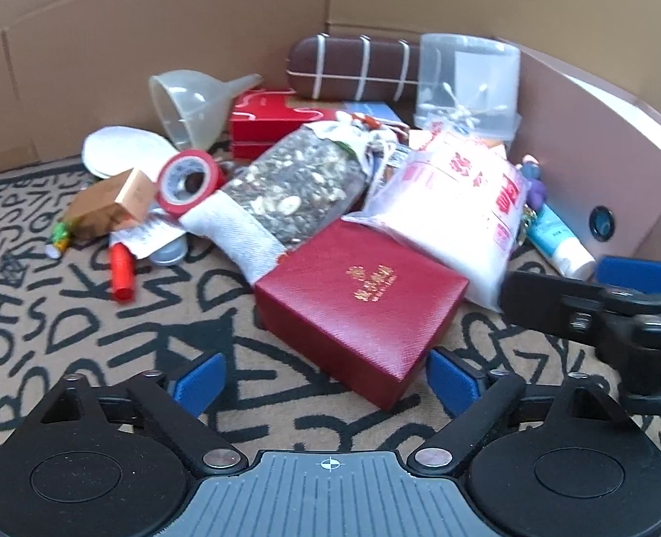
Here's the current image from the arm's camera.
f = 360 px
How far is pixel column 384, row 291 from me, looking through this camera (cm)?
16.1 centimeters
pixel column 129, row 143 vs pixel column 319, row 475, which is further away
Pixel column 129, row 143
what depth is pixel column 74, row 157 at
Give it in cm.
31.2 centimeters
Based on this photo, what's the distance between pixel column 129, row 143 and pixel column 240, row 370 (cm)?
25.1 centimeters
